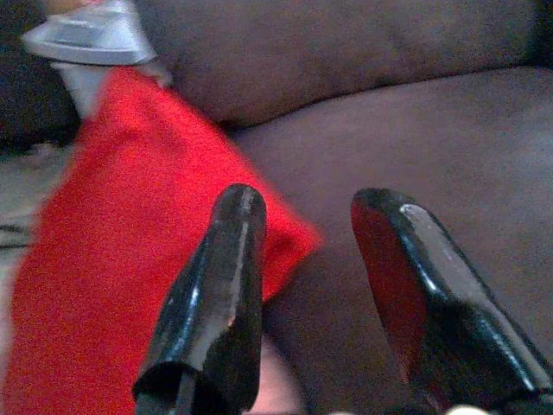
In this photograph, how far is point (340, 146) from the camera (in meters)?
0.33

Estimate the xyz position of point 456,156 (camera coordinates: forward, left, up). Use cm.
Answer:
(31.3, -16.0, 4.2)

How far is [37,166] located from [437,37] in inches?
39.20

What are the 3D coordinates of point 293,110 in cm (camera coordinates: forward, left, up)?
(37.1, -1.6, 9.9)

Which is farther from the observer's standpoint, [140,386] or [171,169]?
[171,169]

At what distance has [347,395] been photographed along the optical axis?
244 millimetres

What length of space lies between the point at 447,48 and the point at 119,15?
624 mm

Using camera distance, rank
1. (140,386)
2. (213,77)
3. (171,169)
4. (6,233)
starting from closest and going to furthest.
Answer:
(140,386)
(171,169)
(213,77)
(6,233)

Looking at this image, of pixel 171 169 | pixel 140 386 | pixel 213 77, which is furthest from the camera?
pixel 213 77

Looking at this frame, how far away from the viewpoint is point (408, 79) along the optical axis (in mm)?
424

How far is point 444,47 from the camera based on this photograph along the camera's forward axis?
0.44 meters

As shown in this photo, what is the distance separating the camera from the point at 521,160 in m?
0.31

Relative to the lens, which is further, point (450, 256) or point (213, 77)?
point (213, 77)

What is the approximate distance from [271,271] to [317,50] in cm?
24.5

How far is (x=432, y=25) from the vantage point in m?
0.43

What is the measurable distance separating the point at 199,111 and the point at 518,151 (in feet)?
0.99

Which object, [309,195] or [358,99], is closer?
[309,195]

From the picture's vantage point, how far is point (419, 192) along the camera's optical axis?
28.1 centimetres

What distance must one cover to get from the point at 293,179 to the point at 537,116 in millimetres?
284

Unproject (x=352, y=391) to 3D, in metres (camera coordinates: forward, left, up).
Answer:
(0.242, -0.051, -0.131)

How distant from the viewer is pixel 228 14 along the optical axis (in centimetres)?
32.6

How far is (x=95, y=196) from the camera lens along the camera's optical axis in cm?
31.1

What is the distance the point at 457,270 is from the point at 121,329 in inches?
9.57
